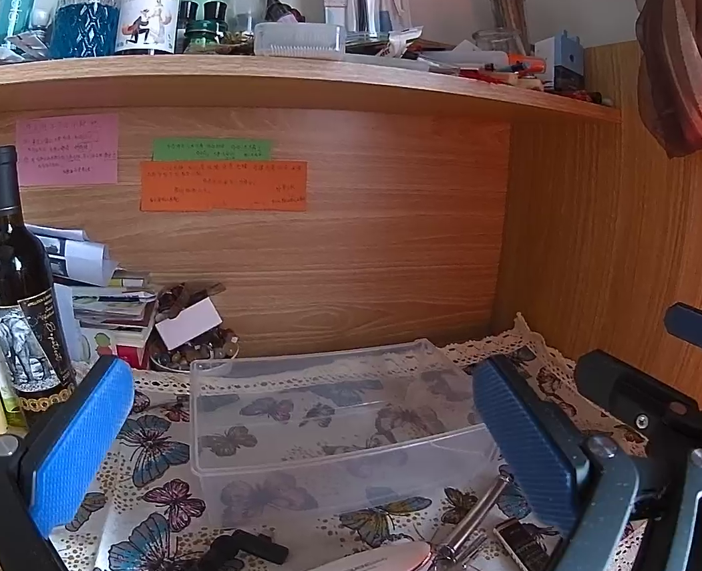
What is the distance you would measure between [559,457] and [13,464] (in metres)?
0.11

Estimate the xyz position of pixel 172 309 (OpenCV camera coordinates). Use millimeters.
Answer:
(-194, 30, 421)

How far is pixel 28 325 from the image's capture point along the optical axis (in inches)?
10.59

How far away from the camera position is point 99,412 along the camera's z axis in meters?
0.08

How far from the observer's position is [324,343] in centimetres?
58.3

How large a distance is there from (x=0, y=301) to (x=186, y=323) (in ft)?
0.70

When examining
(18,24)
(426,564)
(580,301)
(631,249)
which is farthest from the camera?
(580,301)

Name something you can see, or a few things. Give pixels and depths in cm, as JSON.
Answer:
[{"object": "wine bottle", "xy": [21, 291], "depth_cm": 26.1}]

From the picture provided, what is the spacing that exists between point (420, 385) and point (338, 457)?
24.3 centimetres

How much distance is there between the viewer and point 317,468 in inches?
10.76

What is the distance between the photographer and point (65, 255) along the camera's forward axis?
0.32 metres

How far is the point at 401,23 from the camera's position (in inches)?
17.39

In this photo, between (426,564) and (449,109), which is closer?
(426,564)

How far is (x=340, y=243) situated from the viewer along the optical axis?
54.6 centimetres

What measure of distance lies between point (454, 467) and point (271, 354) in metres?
0.31

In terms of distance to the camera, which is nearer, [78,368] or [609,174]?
[78,368]

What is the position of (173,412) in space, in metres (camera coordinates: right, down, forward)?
(-0.185, 0.140, 0.395)

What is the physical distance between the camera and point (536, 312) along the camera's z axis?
55.4 cm
